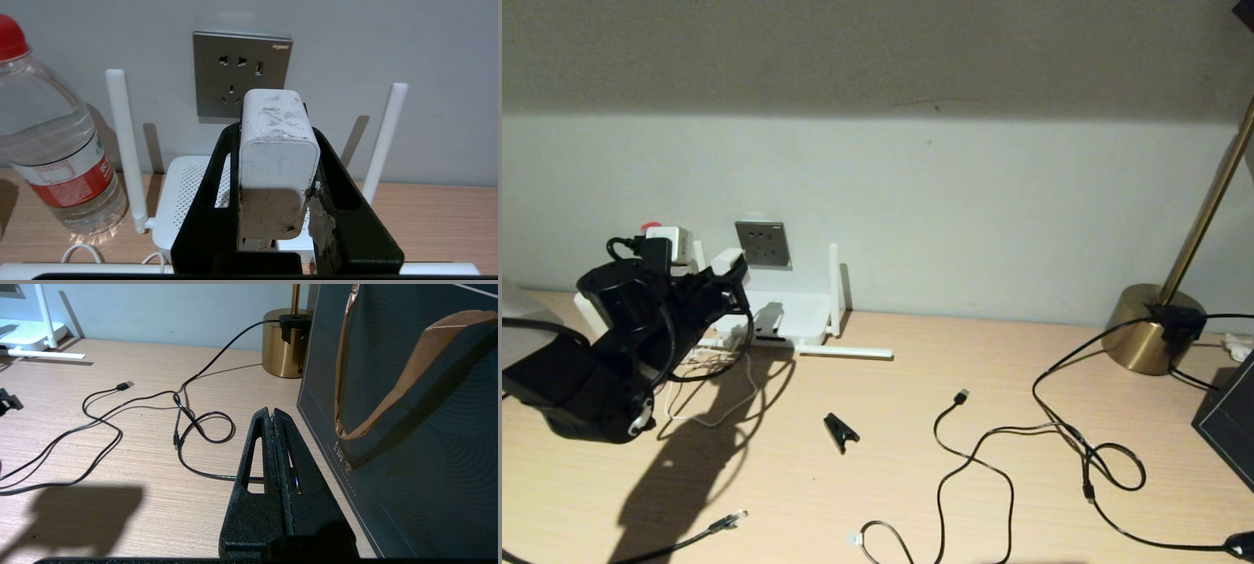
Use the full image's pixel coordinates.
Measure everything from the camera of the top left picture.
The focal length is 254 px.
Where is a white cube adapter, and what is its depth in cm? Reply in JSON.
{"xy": [277, 155], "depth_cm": 9.9}
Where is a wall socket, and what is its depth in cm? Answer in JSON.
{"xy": [241, 74], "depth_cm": 23.9}
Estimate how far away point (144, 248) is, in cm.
26.7
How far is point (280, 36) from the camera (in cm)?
22.5
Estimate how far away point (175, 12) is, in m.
0.211
